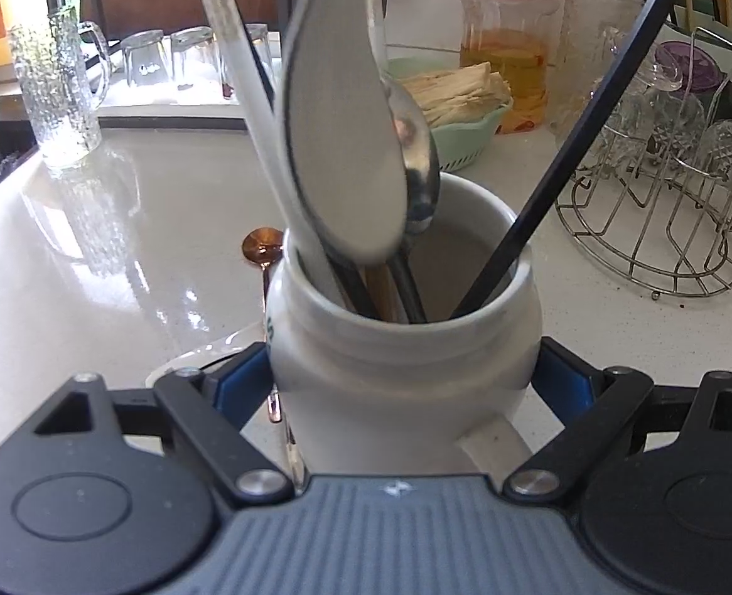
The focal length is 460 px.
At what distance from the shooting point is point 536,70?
0.385 m

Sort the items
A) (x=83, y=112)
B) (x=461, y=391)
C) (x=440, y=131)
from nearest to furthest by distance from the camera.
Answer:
(x=461, y=391) → (x=440, y=131) → (x=83, y=112)

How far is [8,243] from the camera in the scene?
31.7 centimetres

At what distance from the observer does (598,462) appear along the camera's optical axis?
63 mm

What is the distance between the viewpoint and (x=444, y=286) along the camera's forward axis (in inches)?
5.47

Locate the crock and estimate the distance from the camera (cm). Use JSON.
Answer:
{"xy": [402, 345], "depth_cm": 9.3}

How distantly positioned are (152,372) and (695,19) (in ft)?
1.778

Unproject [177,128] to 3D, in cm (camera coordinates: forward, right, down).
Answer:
(43.6, -20.2, -17.1)

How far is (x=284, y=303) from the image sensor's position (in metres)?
0.108

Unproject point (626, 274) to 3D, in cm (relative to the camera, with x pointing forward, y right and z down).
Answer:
(27.7, 17.5, -1.1)

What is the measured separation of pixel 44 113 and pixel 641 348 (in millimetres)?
554

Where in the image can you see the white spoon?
[343,100]

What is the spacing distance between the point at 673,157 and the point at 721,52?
0.132 metres

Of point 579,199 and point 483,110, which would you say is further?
point 579,199

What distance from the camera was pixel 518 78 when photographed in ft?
1.267

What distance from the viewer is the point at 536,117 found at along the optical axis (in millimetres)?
422

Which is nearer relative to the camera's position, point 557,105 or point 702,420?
point 702,420

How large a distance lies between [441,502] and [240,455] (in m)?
0.031

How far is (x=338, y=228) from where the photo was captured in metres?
0.089
